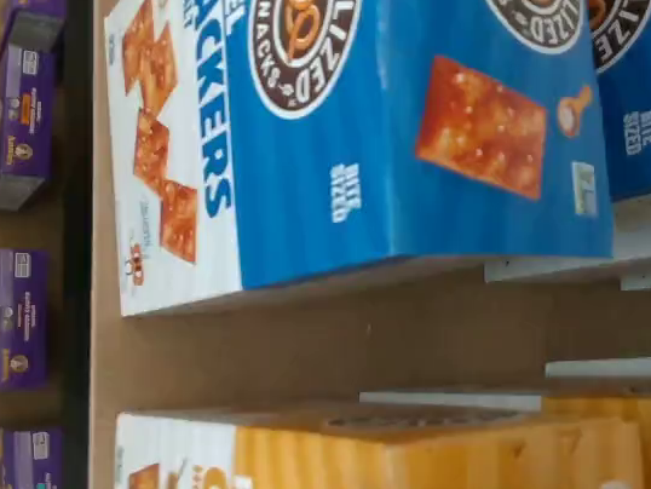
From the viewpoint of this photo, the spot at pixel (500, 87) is 7 inches away.
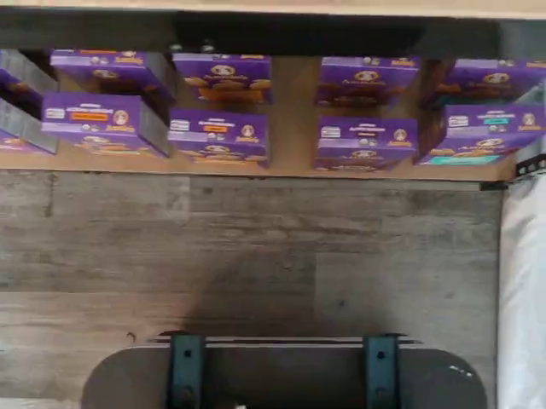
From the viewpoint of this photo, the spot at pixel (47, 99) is 29 inches away.
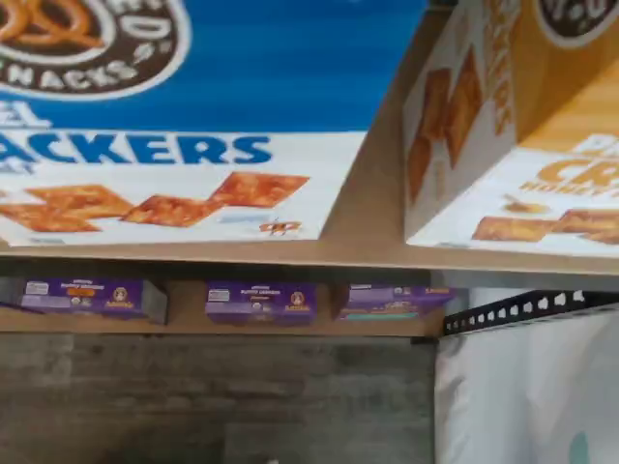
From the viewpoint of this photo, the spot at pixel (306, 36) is 4 inches away.
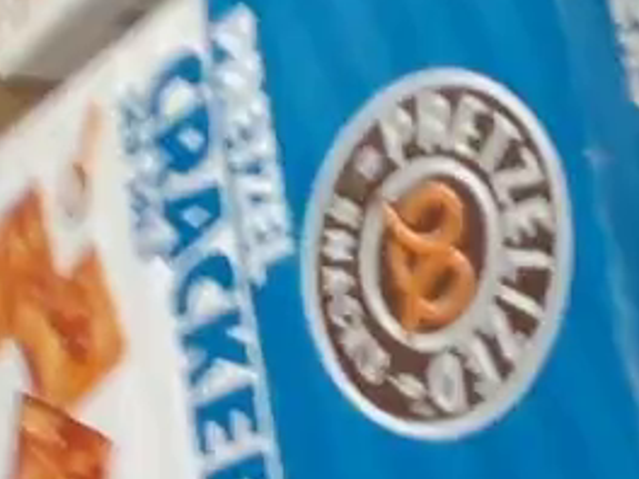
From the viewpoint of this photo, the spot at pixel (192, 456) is 11 inches away.
